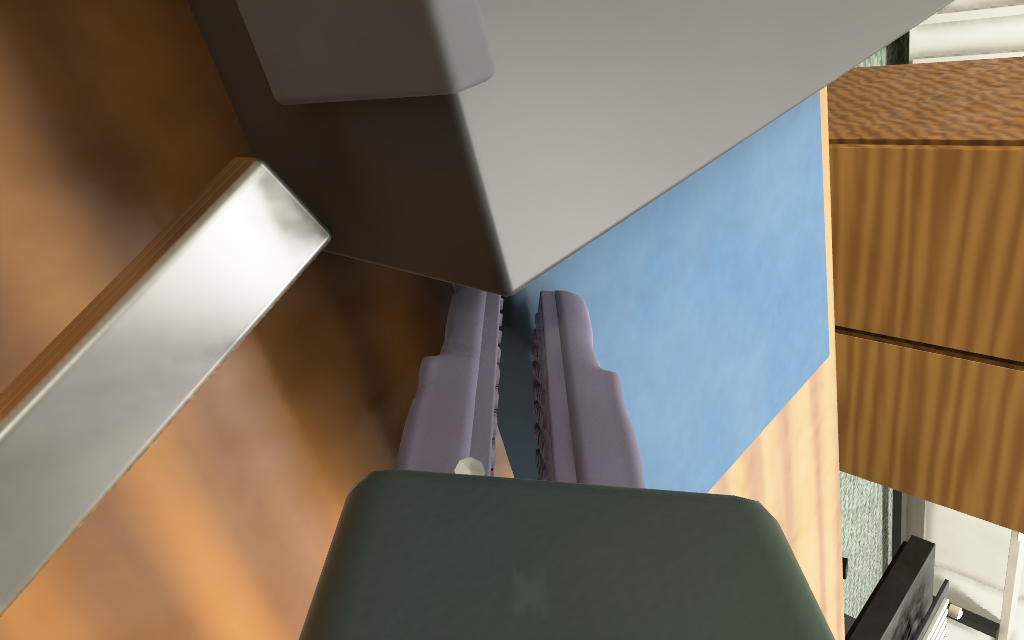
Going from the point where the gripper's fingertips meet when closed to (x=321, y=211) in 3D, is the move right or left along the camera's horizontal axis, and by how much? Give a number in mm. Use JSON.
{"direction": "left", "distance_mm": 48}

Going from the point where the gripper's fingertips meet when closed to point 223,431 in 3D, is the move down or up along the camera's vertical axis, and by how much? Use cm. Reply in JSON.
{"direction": "down", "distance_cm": 3.1}

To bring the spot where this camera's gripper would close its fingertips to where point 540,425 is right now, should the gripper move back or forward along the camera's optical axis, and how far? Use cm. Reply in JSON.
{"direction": "back", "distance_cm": 4.4}

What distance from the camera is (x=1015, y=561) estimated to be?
2954 mm

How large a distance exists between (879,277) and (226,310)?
1.590 metres

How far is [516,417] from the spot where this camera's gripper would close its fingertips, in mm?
36

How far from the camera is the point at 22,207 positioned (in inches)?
5.91

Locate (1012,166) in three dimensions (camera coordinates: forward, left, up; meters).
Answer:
(1.204, -0.871, 0.267)

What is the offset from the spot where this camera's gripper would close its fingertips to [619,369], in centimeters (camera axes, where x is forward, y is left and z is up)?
(3.0, -3.0, -1.5)

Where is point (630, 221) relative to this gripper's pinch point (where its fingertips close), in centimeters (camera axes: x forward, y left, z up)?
(2.1, -3.1, 2.7)

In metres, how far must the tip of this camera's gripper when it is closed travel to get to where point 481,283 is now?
0.037

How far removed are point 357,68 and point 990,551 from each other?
4.192m

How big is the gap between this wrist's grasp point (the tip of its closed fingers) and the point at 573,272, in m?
0.021

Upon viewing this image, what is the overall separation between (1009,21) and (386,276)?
251.0 cm

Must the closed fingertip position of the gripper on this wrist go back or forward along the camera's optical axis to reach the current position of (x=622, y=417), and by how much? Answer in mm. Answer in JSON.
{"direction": "back", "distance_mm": 52}

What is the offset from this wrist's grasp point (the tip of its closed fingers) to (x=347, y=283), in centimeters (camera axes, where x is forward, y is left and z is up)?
(3.9, 5.1, 1.1)

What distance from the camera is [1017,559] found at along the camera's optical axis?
2.942 m

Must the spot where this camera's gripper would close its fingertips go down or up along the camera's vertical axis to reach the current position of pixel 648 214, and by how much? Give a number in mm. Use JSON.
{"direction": "up", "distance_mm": 29}

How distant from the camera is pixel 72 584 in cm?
17.2

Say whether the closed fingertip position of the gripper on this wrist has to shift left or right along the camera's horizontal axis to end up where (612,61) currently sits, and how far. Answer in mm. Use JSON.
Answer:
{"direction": "right", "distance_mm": 18}
